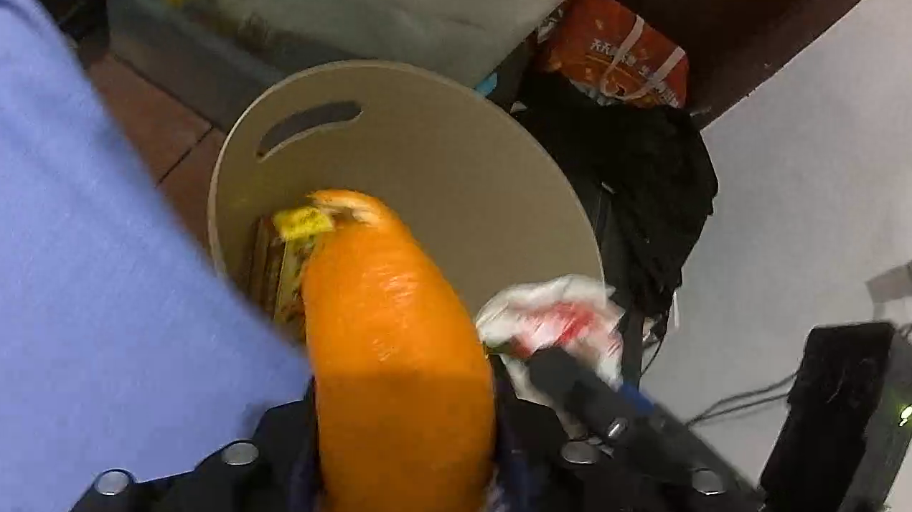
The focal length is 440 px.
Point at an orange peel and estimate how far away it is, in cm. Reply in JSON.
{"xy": [400, 401], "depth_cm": 9.0}
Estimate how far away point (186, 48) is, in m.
0.33
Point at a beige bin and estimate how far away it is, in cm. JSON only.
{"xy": [425, 158], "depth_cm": 28.9}
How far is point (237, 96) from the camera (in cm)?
36.1
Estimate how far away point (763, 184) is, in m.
0.62
